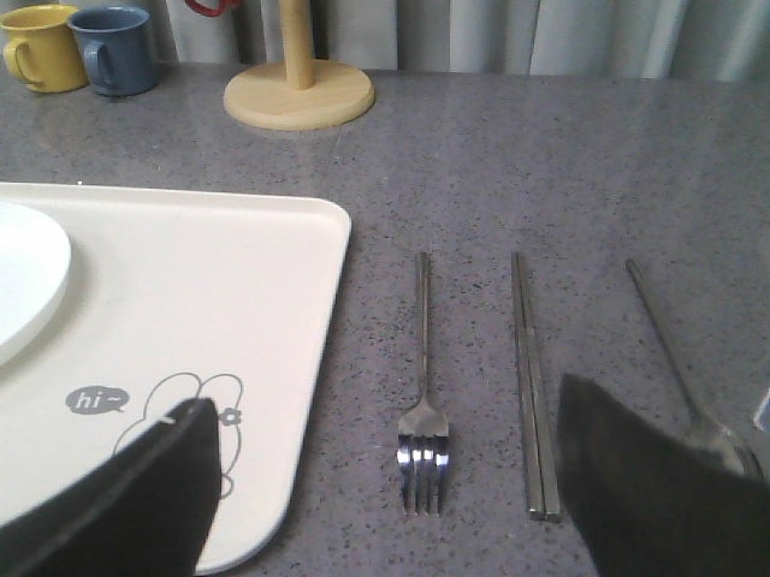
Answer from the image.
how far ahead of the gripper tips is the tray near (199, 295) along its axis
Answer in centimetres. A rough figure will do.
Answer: About 24 centimetres along the axis.
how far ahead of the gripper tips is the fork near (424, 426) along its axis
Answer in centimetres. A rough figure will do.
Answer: About 15 centimetres along the axis.
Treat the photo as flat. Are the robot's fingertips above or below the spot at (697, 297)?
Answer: The robot's fingertips appear below the spot at (697, 297) in the photo.
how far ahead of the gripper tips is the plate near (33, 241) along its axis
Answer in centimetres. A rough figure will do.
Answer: About 29 centimetres along the axis.
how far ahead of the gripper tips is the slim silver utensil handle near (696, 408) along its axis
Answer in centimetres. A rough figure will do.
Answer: About 16 centimetres along the axis.
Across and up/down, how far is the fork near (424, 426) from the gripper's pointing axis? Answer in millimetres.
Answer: The sideways and vertical offset from the gripper's axis to the fork near (424, 426) is 17 millimetres to the right and 104 millimetres down.
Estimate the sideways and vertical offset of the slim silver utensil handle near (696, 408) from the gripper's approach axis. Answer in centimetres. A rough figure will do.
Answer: You'd move 16 centimetres to the right and 10 centimetres down.
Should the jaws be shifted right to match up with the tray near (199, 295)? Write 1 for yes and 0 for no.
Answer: 0
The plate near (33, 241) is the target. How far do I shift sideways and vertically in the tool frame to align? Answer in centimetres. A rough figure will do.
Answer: To center the plate near (33, 241) on the tool axis, the gripper moves 24 centimetres to the left and 5 centimetres down.
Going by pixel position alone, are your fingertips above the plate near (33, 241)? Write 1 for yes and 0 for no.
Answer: 0.
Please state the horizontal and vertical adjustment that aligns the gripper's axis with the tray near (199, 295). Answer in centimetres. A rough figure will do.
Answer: In the gripper's frame, pointing the fingers straight at the tray near (199, 295) calls for a shift of 12 centimetres to the left and 7 centimetres down.
